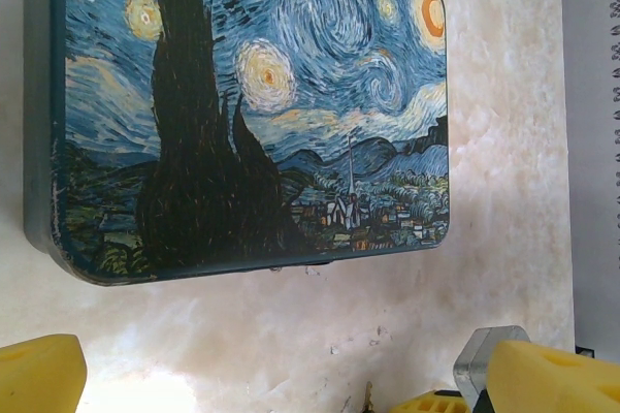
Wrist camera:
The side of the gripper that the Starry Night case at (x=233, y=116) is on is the left.
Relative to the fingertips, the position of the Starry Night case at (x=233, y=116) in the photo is higher.
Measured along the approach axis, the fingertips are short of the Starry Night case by 52 millimeters.
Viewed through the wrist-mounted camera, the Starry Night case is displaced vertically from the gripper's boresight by 44 millimeters up.
